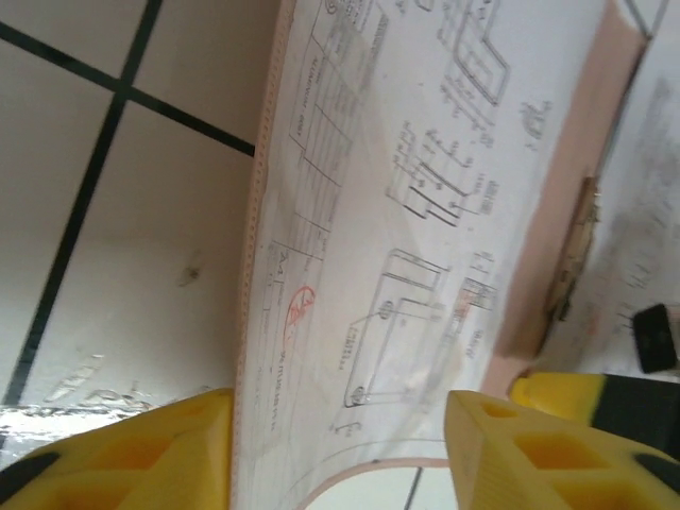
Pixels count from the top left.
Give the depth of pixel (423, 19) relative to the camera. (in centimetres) Around 18.0 cm
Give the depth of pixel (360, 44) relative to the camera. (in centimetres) Around 16.0 cm
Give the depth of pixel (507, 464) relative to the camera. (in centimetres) Around 6.2 cm
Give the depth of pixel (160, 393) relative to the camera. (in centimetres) Around 14.6 cm
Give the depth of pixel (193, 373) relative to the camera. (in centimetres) Around 15.1 cm
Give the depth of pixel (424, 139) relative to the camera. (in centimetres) Around 19.0 cm
